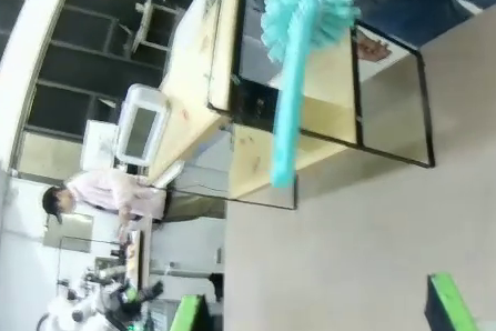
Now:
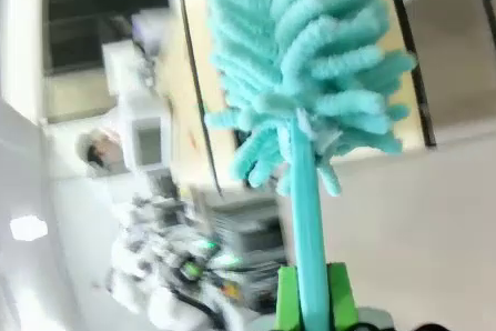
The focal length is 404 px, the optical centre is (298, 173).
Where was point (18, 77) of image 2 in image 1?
out of view
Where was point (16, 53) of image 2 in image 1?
[4, 98]
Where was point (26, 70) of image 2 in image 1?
[8, 117]
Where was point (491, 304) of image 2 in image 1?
out of view
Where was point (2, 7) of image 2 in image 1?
[5, 48]
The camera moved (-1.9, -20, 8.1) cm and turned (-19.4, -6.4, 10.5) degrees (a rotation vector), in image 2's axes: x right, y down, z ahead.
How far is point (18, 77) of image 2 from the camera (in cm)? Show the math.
In image 1: out of view, so can't triangulate
Estimated depth: about 380.9 cm
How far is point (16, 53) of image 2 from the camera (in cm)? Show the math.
In image 1: (4, 98)
Lens distortion: too large to triangulate
Estimated depth: about 375.1 cm
